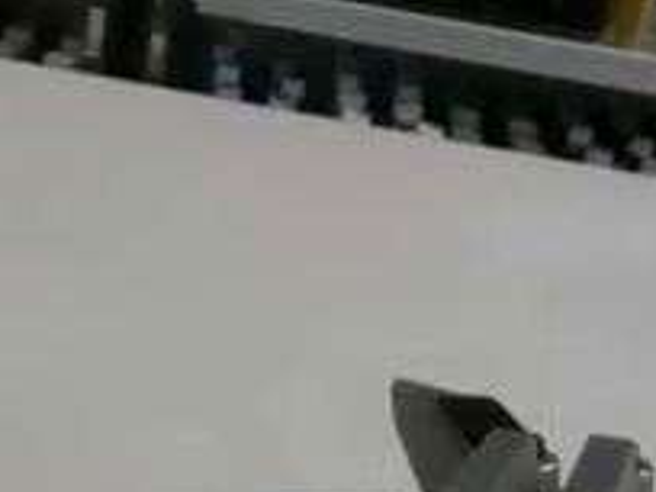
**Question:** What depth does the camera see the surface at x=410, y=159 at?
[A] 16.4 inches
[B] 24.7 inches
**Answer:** [B]

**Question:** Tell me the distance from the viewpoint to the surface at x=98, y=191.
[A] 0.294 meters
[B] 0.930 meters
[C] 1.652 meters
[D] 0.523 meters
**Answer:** [D]

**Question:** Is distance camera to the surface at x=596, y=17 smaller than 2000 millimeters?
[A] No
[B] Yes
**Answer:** [B]

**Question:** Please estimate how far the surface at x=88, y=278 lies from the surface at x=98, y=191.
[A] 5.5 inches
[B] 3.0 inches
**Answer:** [B]

